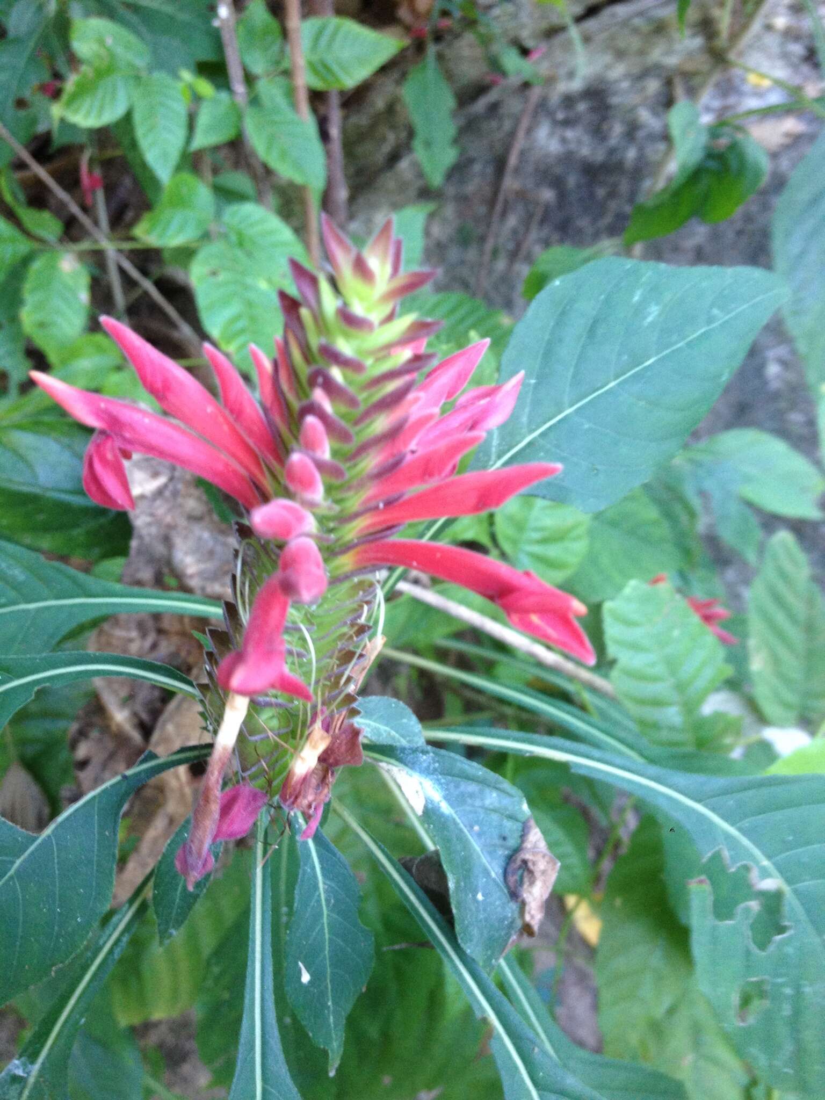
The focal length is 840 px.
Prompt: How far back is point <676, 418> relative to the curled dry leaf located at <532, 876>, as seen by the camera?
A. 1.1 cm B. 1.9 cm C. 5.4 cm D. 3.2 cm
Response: C

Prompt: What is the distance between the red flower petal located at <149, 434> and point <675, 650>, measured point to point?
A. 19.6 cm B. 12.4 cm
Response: A

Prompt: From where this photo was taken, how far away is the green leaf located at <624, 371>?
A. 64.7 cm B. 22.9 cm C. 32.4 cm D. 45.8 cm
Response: B

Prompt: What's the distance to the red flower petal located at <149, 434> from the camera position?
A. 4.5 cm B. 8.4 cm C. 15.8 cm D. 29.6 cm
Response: C

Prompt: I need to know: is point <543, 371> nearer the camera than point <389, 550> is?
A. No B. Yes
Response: A

